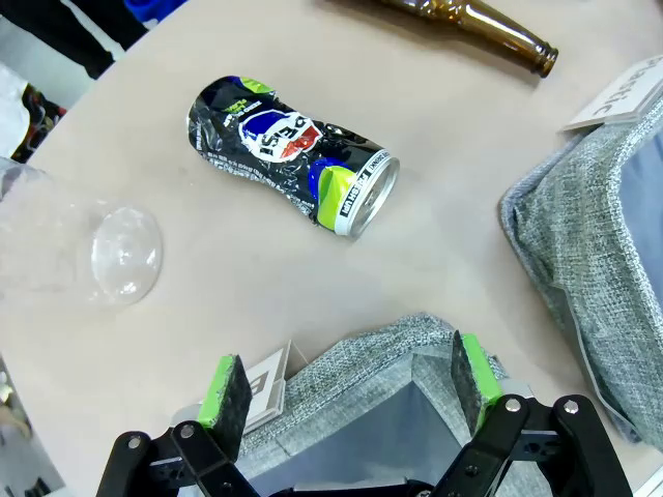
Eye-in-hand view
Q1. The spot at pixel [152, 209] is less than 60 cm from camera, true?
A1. yes

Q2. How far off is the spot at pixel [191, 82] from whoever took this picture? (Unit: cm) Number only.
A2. 27.7

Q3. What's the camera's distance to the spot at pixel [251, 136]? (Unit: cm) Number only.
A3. 20.7

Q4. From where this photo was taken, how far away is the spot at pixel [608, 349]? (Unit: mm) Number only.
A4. 149

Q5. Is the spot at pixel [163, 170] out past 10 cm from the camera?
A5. yes

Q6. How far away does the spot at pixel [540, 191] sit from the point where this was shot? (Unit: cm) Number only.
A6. 19.2

